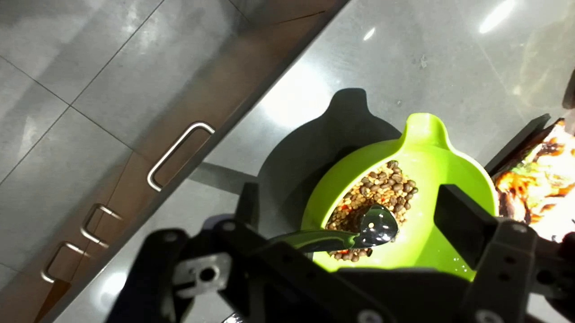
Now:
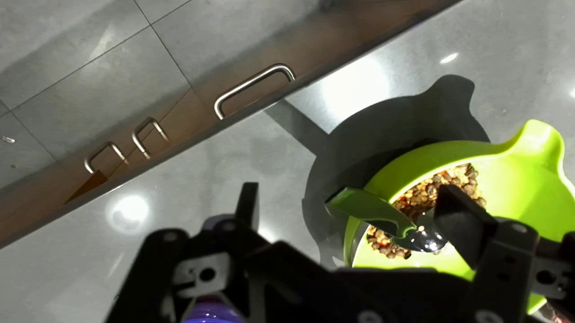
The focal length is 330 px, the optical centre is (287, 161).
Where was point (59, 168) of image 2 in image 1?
[25, 277]
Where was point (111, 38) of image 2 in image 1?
[34, 131]
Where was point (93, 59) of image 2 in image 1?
[22, 158]
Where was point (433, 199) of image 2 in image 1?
[370, 197]
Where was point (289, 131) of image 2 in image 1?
[218, 187]
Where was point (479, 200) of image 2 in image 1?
[408, 182]
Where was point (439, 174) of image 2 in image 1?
[366, 175]
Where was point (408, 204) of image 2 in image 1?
[351, 209]
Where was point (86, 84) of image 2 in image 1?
[24, 184]
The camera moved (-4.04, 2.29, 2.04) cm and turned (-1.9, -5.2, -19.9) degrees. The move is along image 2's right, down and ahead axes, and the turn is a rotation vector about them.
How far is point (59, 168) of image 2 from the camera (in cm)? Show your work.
Match in image 1: (25, 277)
Lens distortion: small
Corrected for the turn = (25, 277) rotated by (1.9, 5.2, 19.9) degrees = (52, 174)
Shift in x = 52 - 59 = -7 px, too small to triangulate
Depth by eye ~ 122.1 cm
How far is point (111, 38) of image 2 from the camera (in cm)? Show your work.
Match in image 1: (34, 131)
Lens distortion: small
Corrected for the turn = (34, 131) rotated by (1.9, 5.2, 19.9) degrees = (102, 47)
Shift in x = 102 - 111 = -9 px, too small to triangulate
Depth by eye ~ 105.4 cm
